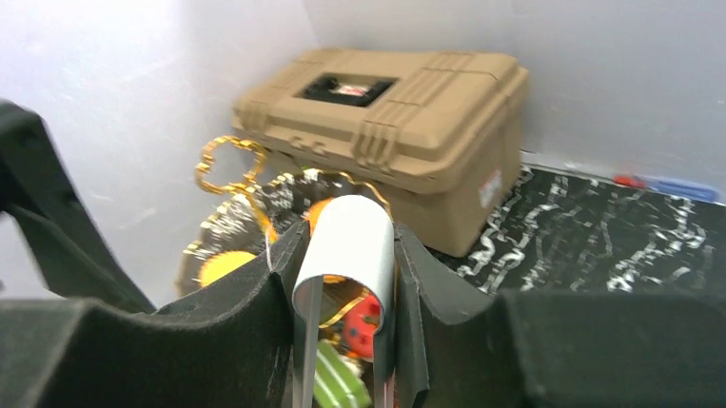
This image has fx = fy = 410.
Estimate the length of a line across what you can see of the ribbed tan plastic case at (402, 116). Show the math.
Real size ≈ 42.8 cm
Opposite edges: (294, 61), (517, 176)
Size in pixels = √((517 - 294)² + (176 - 61)²) = 251 px
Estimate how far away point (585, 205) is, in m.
0.586
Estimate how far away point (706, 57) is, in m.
0.464
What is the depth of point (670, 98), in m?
0.512
